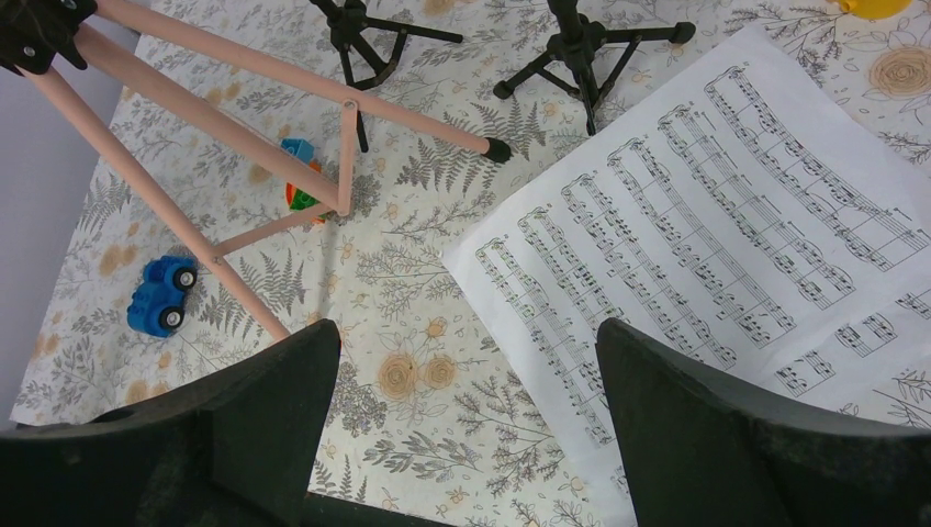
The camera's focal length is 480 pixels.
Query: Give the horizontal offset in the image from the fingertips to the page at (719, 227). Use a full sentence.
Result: Compared with the fingertips, the page at (719, 227) sits off to the side by 182 mm right.
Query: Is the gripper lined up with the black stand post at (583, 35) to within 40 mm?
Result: no
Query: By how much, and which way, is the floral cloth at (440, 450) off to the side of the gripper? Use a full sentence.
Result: The left/right displacement of the floral cloth at (440, 450) relative to the tool tip is 23 mm left.
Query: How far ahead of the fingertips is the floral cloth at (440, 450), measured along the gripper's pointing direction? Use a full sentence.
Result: Projected onto the approach axis, the distance from the fingertips to the floral cloth at (440, 450) comes to 52 mm.
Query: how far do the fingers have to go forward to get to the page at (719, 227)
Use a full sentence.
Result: Projected onto the approach axis, the distance from the fingertips to the page at (719, 227) comes to 162 mm.
